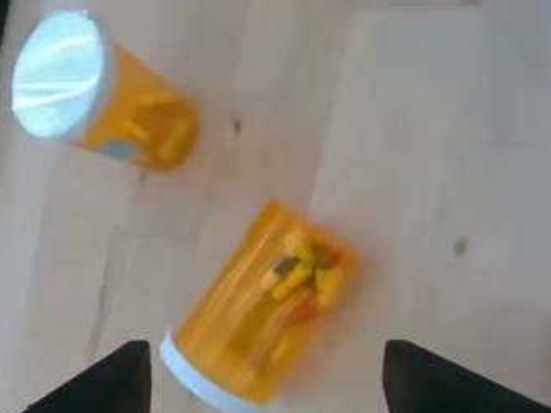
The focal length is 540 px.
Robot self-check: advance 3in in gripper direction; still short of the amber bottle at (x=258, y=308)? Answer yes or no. No.
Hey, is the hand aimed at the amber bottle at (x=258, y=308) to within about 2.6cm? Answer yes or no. Yes.
